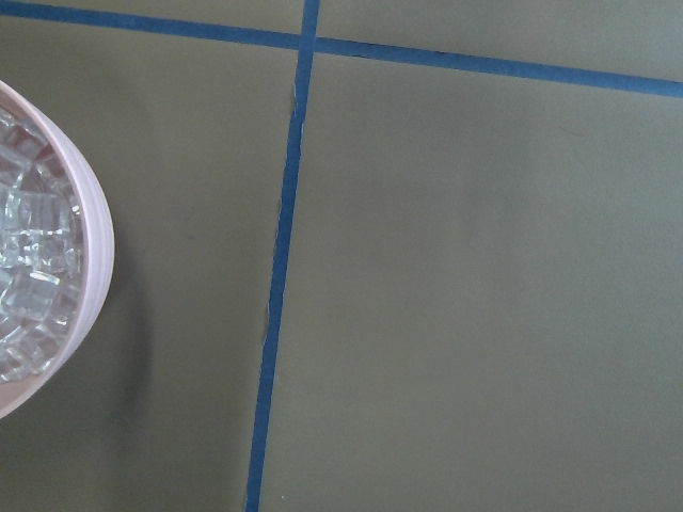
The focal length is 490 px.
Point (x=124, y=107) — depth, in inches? 13.1 inches.
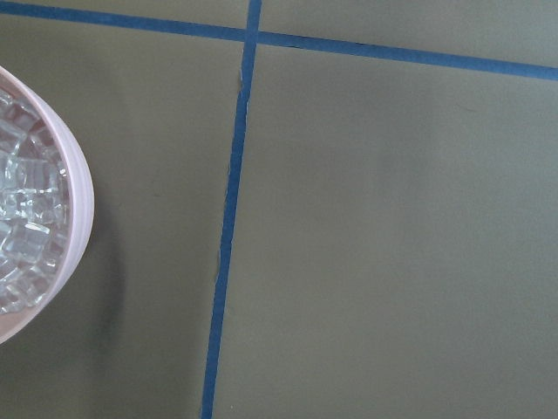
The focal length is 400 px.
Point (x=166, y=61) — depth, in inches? 13.1 inches.
